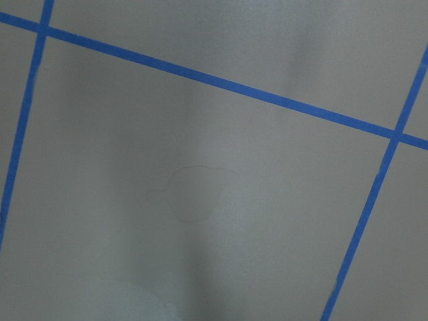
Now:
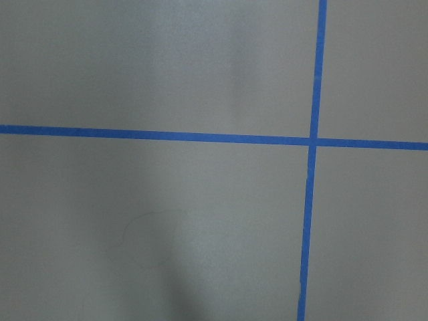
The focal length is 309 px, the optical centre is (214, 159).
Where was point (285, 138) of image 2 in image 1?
[367, 124]
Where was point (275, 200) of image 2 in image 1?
[336, 188]
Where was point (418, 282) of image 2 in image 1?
out of view
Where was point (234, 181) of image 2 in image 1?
[298, 156]
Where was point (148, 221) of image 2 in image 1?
[197, 174]
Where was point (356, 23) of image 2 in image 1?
out of view
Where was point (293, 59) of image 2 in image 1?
[403, 38]
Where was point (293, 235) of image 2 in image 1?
[343, 230]
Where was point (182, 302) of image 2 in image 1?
[210, 265]
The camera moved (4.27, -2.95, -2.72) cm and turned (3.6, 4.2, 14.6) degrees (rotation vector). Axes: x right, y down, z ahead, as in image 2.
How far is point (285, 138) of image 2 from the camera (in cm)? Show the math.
Match in image 1: (367, 124)
Lens distortion: small
With the camera's turn undone = (367, 124) rotated by (-3.6, -4.2, -14.6) degrees = (328, 111)
Shift in x = 328 - 285 = 43 px
Pixels from centre = 328 - 214 = 114 px
Depth = (focal length * move right - pixels from centre * move ahead) / shift = (309 * 4.27 - 114 * (-2.72)) / 43 = (1319.43 - (-310.08)) / 43 = 1629.51 / 43 = 37.9 cm
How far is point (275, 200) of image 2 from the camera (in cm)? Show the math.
Match in image 1: (336, 188)
Lens distortion: small
With the camera's turn undone = (336, 188) rotated by (-3.6, -4.2, -14.6) degrees = (317, 178)
Shift in x = 317 - 275 = 42 px
Pixels from centre = 317 - 214 = 103 px
Depth = (focal length * move right - pixels from centre * move ahead) / shift = (309 * 4.27 - 103 * (-2.72)) / 42 = (1319.43 - (-280.16)) / 42 = 1599.59 / 42 = 38.1 cm
